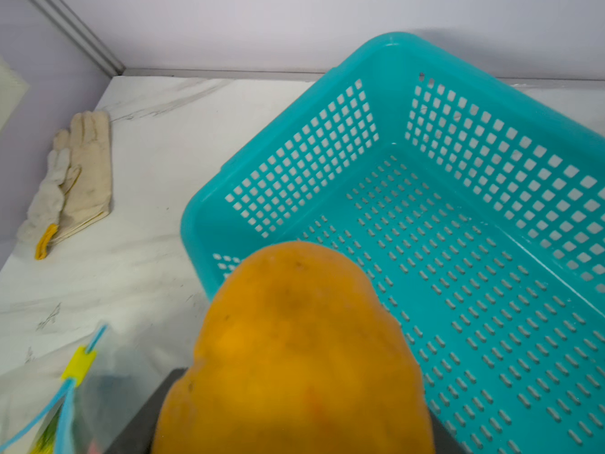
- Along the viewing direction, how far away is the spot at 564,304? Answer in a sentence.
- The distance between the lens and the spot at 564,304 is 26.2 cm.
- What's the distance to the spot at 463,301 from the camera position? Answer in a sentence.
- The range from the camera to the spot at 463,301 is 28.2 cm.
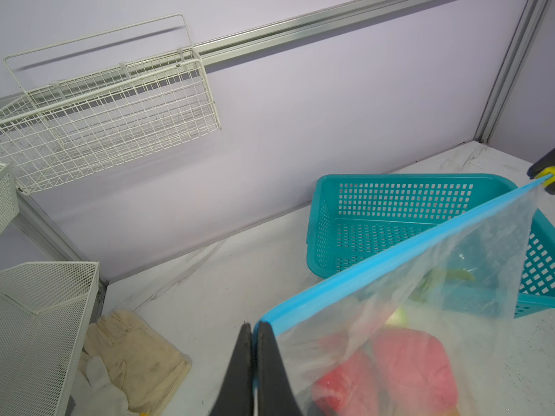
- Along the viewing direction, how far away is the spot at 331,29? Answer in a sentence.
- The distance between the lens and the spot at 331,29 is 43.8 cm.
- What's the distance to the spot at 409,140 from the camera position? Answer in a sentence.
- The range from the camera to the spot at 409,140 is 70.1 cm.
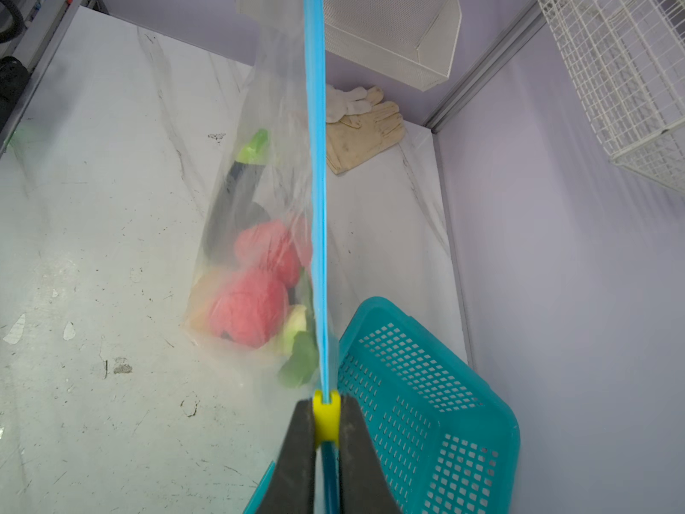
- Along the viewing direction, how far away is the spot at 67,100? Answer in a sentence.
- The distance between the lens and the spot at 67,100 is 37.7 cm.
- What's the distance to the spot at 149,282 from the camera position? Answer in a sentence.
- The range from the camera to the spot at 149,282 is 35.5 cm.
